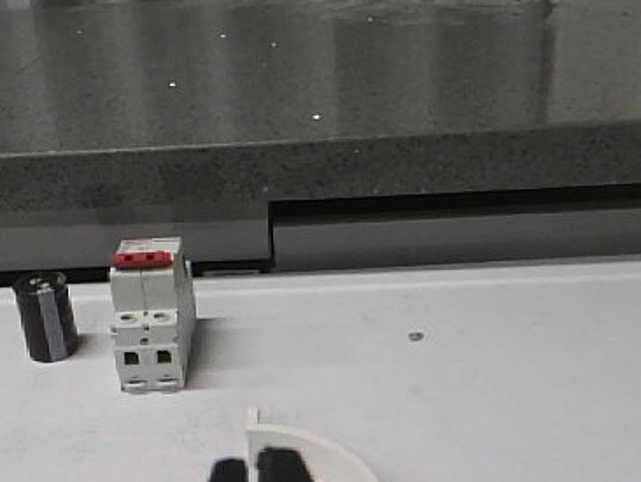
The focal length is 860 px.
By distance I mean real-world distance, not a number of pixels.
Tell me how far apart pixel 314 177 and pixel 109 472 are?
0.226 meters

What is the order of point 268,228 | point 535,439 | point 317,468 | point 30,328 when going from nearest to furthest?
point 317,468, point 535,439, point 30,328, point 268,228

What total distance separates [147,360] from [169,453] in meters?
0.059

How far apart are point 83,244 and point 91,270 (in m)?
0.022

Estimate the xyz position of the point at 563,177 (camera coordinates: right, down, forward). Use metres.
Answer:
(0.146, -0.038, 0.542)

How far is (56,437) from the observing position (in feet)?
1.389

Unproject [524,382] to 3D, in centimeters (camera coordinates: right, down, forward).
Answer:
(10.5, 7.4, 45.5)

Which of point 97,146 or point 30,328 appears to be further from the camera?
point 97,146

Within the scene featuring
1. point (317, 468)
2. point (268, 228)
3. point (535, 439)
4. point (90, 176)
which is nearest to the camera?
point (317, 468)

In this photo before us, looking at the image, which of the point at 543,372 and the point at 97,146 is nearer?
the point at 543,372

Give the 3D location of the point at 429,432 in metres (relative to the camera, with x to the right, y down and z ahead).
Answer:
(0.053, 0.093, 0.420)

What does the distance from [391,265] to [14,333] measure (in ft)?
0.815

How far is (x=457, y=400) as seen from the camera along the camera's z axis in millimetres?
444

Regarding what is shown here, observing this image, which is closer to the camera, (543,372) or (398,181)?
(543,372)

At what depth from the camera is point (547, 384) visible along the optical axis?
0.454m

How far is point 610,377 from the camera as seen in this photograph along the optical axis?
0.457 metres

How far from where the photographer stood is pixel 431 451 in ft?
1.332

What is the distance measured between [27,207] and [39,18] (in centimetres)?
53.9

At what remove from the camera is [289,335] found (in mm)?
507

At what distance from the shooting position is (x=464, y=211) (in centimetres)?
57.3

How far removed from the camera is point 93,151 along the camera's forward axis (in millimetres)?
533

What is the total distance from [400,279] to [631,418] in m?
0.182

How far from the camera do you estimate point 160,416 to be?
1.439 feet
